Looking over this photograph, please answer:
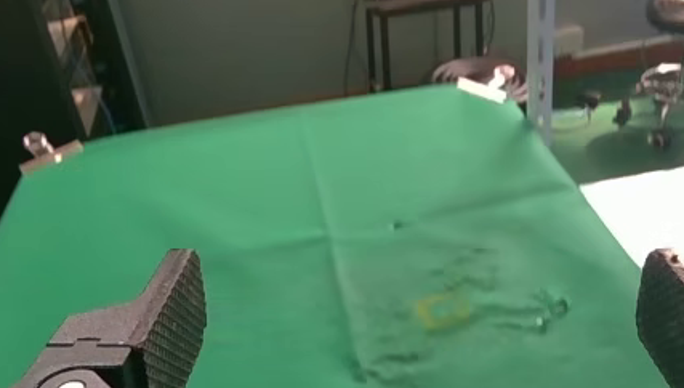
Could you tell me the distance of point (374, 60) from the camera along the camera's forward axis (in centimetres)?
229.8

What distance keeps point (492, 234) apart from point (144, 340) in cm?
52.2

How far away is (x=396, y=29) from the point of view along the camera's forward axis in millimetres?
2305

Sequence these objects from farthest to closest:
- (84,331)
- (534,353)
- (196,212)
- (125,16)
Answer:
(125,16) → (196,212) → (534,353) → (84,331)

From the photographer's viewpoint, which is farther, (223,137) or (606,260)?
(223,137)

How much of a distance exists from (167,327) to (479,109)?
714 millimetres

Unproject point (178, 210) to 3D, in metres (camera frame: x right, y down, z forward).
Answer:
(-0.160, 0.017, 0.700)

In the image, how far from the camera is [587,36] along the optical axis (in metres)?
2.541

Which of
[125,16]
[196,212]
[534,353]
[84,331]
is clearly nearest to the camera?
[84,331]

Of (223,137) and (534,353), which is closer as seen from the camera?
(534,353)

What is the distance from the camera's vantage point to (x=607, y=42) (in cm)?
256.9

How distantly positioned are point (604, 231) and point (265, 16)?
1.851 m

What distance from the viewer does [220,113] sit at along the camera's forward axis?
95.44 inches

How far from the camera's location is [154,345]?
0.121 m

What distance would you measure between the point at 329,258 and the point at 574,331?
0.215m

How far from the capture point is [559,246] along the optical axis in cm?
58.6

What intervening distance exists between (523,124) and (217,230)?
35.1cm

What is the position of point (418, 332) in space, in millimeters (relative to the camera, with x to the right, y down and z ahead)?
(59, 105, 522)

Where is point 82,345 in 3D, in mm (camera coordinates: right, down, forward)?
(-42, 25, 116)

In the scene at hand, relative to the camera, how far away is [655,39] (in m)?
2.580

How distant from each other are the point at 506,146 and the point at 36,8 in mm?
1198

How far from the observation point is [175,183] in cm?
74.3

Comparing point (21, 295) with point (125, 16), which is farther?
point (125, 16)
